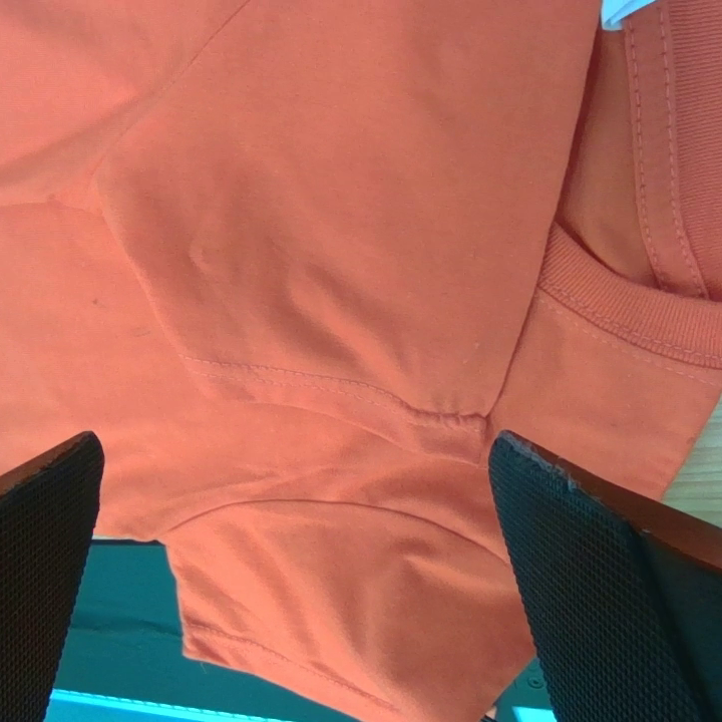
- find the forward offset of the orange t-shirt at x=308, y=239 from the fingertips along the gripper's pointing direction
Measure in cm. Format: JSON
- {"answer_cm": 10.0}
